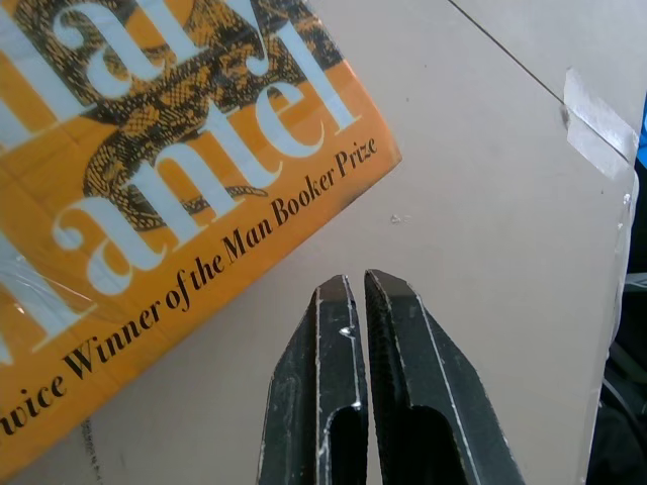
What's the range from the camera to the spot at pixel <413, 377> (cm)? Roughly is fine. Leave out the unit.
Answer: 6
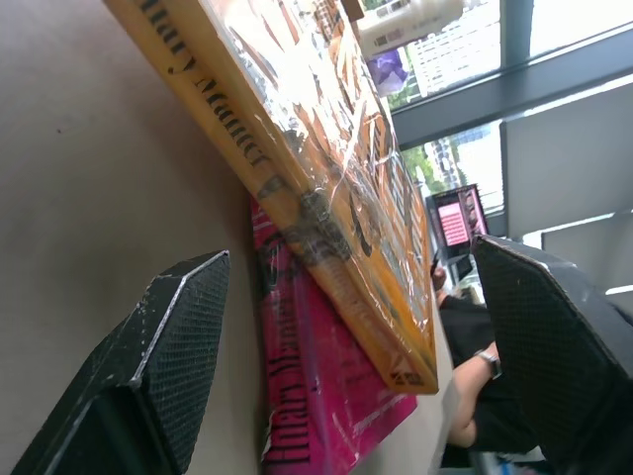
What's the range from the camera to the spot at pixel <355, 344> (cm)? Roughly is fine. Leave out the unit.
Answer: 18
